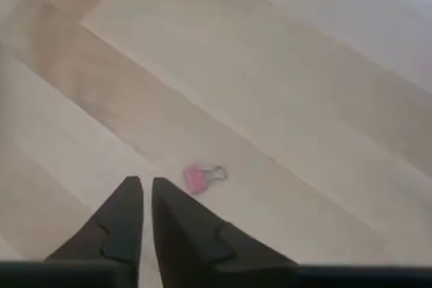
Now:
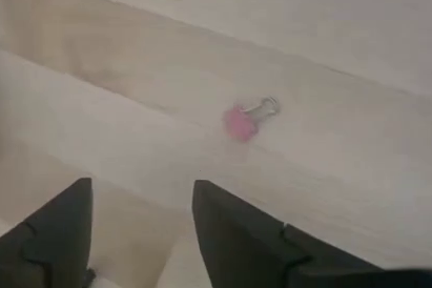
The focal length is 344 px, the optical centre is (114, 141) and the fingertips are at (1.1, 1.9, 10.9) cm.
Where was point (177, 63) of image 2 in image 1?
[159, 118]
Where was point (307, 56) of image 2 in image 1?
[257, 144]
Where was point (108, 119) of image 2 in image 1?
[91, 144]
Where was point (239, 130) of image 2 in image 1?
[193, 183]
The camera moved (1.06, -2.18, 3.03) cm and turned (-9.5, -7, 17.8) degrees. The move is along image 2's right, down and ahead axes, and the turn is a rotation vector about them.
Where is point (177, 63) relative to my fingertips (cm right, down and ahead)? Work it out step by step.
In image 1: (159, 118)
Lens distortion: small
Without the rotation = (159, 118) rotated by (9.5, 7, -17.8) degrees = (185, 39)
Disparity in y = 39 − 63 = -24 px
Pixels from centre = 39 − 141 = -102 px
Depth = (focal length × move down − pixels from centre × move ahead) ÷ disparity = (344 × (-2.18) − (-102) × 3.03) ÷ (-24) = (-749.92 − (-309.06)) ÷ (-24) = -440.86 ÷ (-24) = 18.4 cm
Right of the camera = (x − centre x) × depth ÷ focal length = (177 − 114) × 18.4 ÷ 344 = 3.4 cm
Down from the camera = (y − centre y) × depth ÷ focal length = (63 − 141) × 18.4 ÷ 344 = -4.2 cm
From the fingertips = (right, down, depth) − fingertips = (3.4, -4.2, 18.4) − (1.1, 1.9, 10.9) = (2.3, -6.1, 7.5) cm
Would the fingertips close on that exact spot? no
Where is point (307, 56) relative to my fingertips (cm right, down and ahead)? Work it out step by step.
In image 1: (257, 144)
Lens distortion: small
Without the rotation = (257, 144) rotated by (9.5, 7, -17.8) degrees = (297, 31)
Disparity in y = 31 − 56 = -25 px
Pixels from centre = 31 − 141 = -110 px
Depth = (focal length × move down − pixels from centre × move ahead) ÷ disparity = (344 × (-2.18) − (-110) × 3.03) ÷ (-25) = (-749.92 − (-333.3)) ÷ (-25) = -416.62 ÷ (-25) = 16.7 cm
Right of the camera = (x − centre x) × depth ÷ focal length = (307 − 114) × 16.7 ÷ 344 = 9.4 cm
Down from the camera = (y − centre y) × depth ÷ focal length = (56 − 141) × 16.7 ÷ 344 = -4.1 cm
From the fingertips = (right, down, depth) − fingertips = (9.4, -4.1, 16.7) − (1.1, 1.9, 10.9) = (8.3, -6.0, 5.8) cm
Would the fingertips close on that exact spot? no
